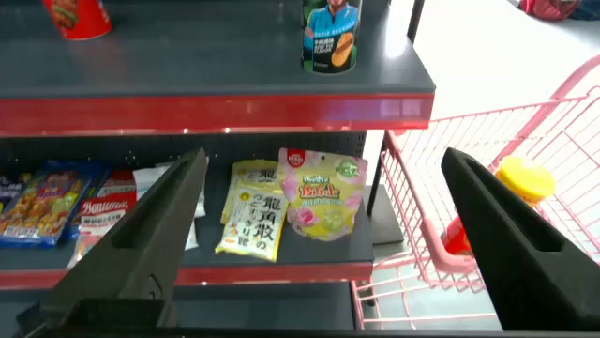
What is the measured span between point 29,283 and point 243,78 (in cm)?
67.1

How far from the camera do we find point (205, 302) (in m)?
0.964

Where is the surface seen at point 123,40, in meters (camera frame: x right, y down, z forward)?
(-0.247, -0.176, 0.439)

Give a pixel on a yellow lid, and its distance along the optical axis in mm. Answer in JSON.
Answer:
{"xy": [523, 180], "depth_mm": 401}

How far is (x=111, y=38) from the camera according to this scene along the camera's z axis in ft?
1.475

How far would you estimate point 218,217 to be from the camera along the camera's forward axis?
2.341 ft

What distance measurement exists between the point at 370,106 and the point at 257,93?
12.4 centimetres

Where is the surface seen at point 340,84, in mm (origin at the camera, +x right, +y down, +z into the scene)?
(45, -89, 338)

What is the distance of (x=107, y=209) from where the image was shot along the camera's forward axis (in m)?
0.690

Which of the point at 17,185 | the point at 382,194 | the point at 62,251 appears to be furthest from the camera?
the point at 382,194

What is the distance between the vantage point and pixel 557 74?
7.067ft

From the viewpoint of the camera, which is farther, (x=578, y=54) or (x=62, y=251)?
(x=578, y=54)

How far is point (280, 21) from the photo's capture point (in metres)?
0.479

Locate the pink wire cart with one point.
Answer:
[525,122]

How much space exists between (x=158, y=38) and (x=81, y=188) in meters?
0.499

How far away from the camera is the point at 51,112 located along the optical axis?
0.341m

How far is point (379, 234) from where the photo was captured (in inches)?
48.46

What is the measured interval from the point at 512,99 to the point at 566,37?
3.666 feet

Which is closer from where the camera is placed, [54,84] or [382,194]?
[54,84]
